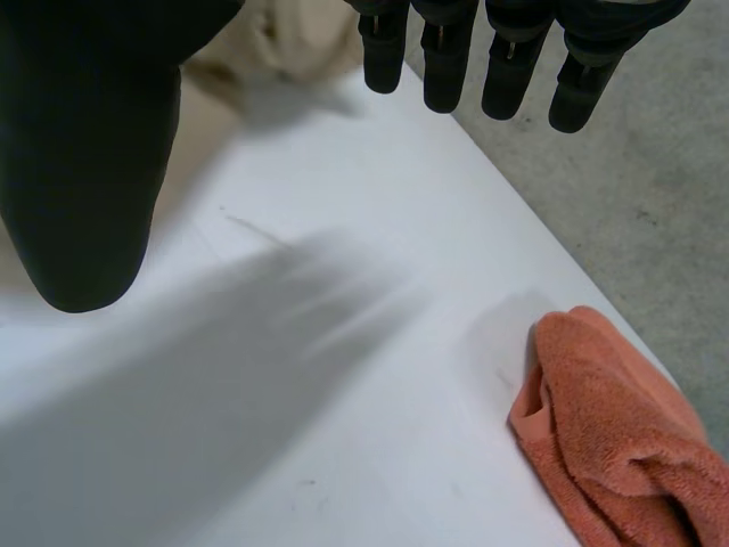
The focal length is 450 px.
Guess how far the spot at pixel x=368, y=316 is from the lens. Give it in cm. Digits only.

28.8

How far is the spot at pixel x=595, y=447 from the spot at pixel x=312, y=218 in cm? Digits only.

22.5

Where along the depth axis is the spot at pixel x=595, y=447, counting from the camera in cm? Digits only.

25.6

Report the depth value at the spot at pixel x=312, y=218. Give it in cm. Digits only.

31.2

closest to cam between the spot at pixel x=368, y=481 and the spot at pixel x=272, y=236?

spot at pixel x=368, y=481

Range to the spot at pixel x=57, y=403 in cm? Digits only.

15.7

